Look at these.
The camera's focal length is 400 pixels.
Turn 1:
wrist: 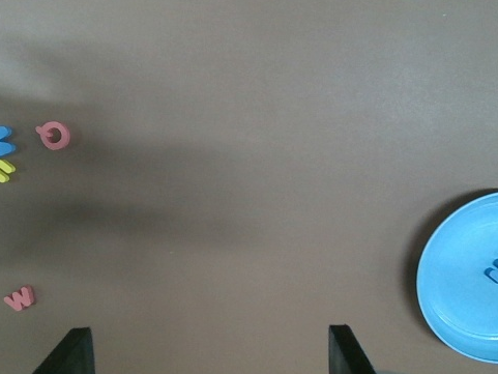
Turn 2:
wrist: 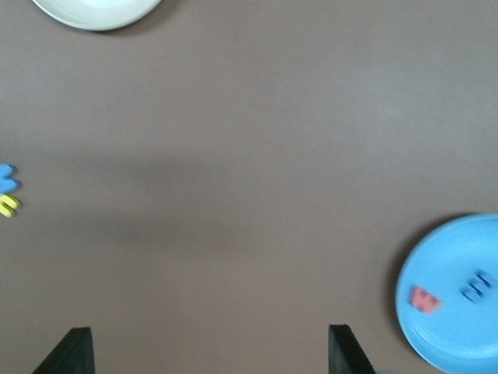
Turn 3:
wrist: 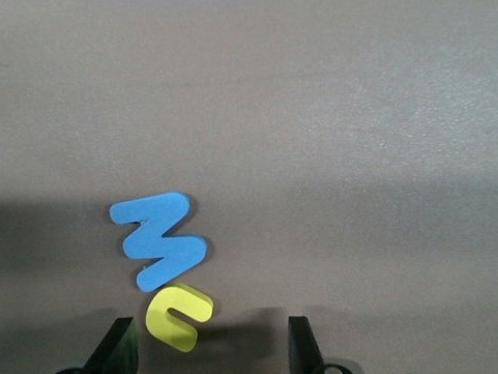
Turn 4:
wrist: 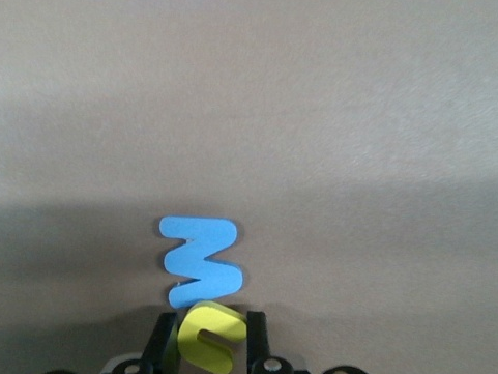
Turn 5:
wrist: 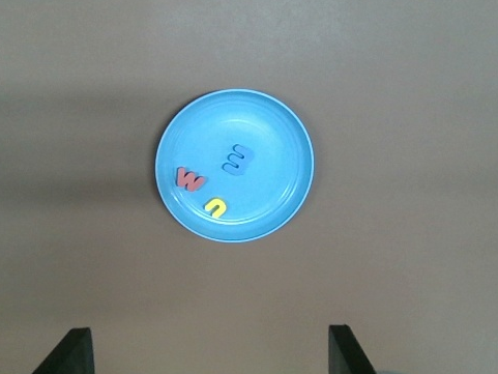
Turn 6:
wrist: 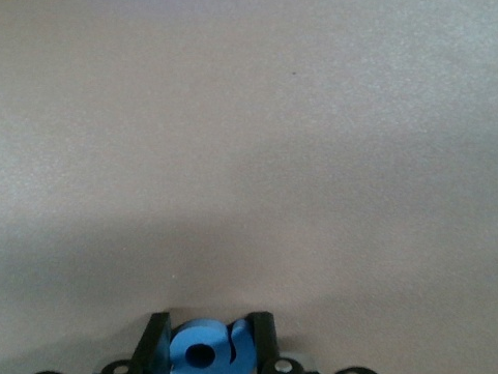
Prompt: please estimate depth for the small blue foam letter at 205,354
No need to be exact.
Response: The z-distance from the camera to the small blue foam letter at 205,354 is 156 millimetres.

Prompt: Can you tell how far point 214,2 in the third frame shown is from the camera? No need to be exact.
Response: The distance from the camera to point 214,2 in the third frame shown is 167 millimetres.

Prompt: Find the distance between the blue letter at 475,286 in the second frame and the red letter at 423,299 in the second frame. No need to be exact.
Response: The distance separating the blue letter at 475,286 in the second frame and the red letter at 423,299 in the second frame is roughly 61 millimetres.

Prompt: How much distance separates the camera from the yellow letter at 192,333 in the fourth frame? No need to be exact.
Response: The estimated depth of the yellow letter at 192,333 in the fourth frame from the camera is 160 millimetres.

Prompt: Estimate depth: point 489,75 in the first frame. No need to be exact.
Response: The z-distance from the camera to point 489,75 in the first frame is 427 millimetres.

